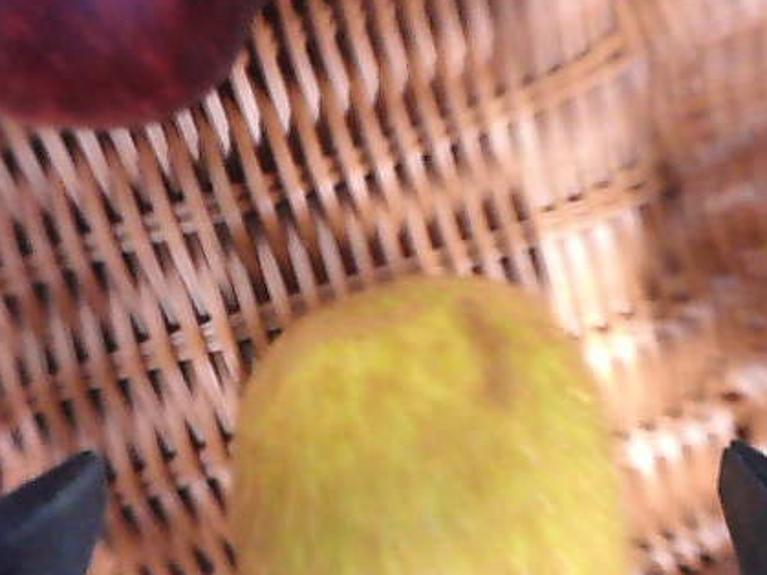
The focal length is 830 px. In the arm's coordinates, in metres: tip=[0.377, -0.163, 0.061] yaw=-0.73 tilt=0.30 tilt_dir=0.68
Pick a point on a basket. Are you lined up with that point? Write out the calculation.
Basket: pixel (669, 90)
Going straight down, the gripper lands at: (423, 469)
Offset right in the image ≈ 0.041 m
Offset up in the image ≈ 0.057 m
Image right, in the arm's axes = (cos(yaw), sin(yaw)) = (cos(-0.73), sin(-0.73)) = (0.745, -0.667)
Image up, in the arm's axes = (-sin(yaw), cos(yaw)) = (0.667, 0.745)
Move = offset right · image right + offset up · image up = 0.041 · (0.745, -0.667) + 0.057 · (0.667, 0.745) = (0.069, 0.015) m
Goal = tip + move = (0.377, -0.163) + (0.069, 0.015) = (0.446, -0.148) m
Distance to move = √(0.069² + 0.015²) = 0.071 m
Lined up (within 0.02 m)? 0.071 ≥ 0.02, so no
